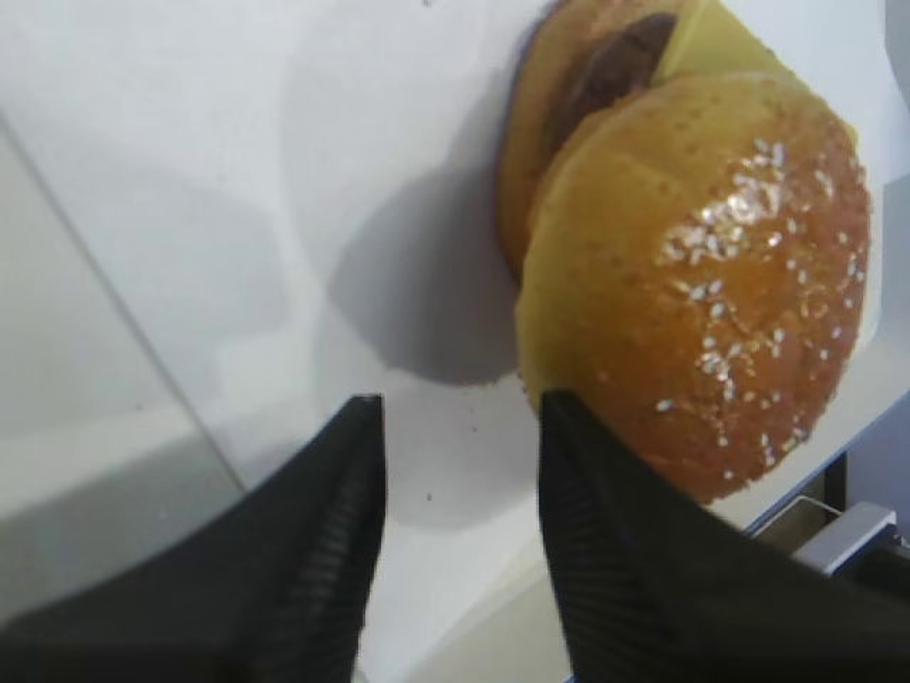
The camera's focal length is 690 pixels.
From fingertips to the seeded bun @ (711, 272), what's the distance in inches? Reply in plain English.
Around 2.1 inches, I'd say.
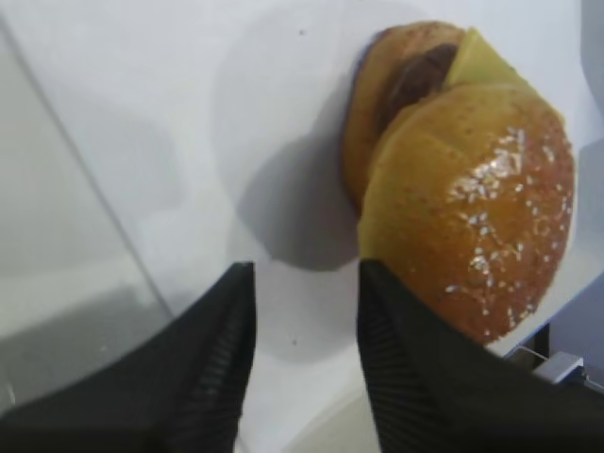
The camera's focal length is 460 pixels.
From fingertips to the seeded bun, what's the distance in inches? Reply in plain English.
Around 2.2 inches, I'd say.
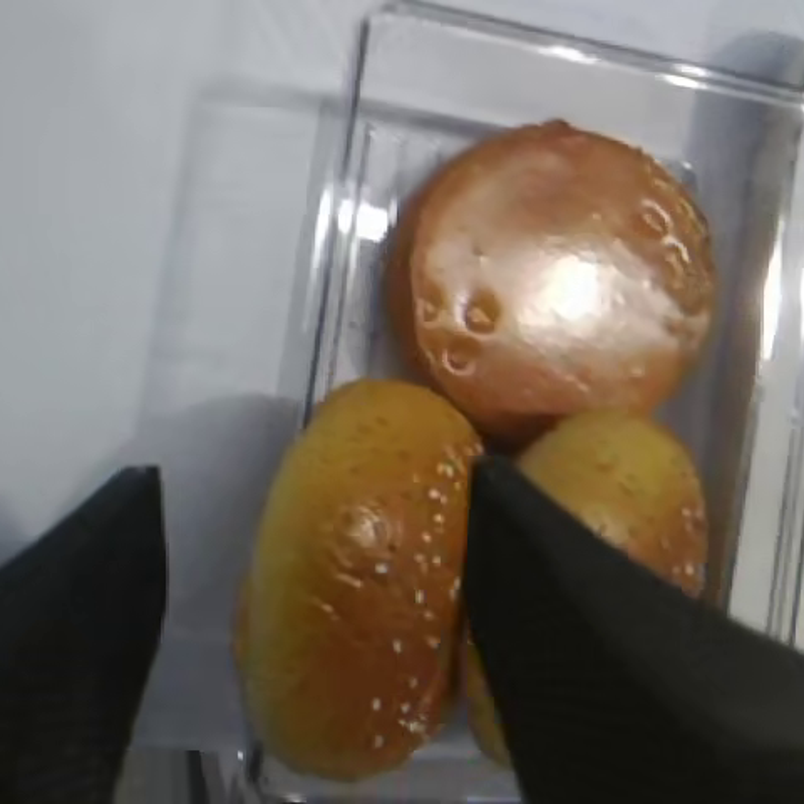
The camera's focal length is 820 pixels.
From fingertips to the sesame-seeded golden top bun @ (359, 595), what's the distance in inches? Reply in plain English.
Around 1.6 inches, I'd say.
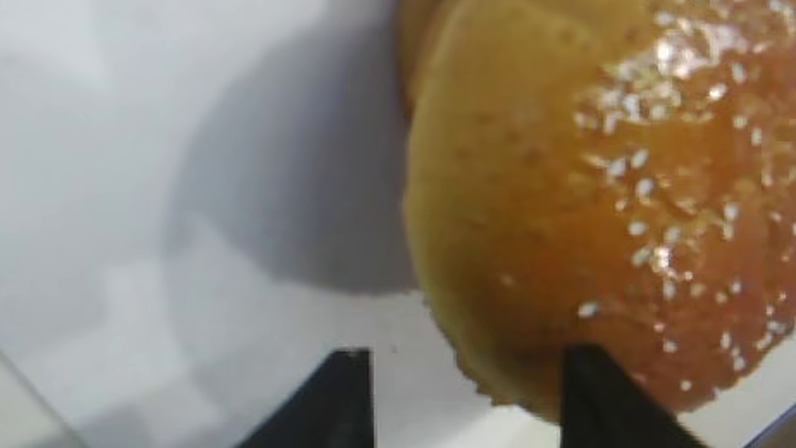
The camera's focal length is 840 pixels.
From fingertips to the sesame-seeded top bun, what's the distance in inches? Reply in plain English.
Around 2.0 inches, I'd say.
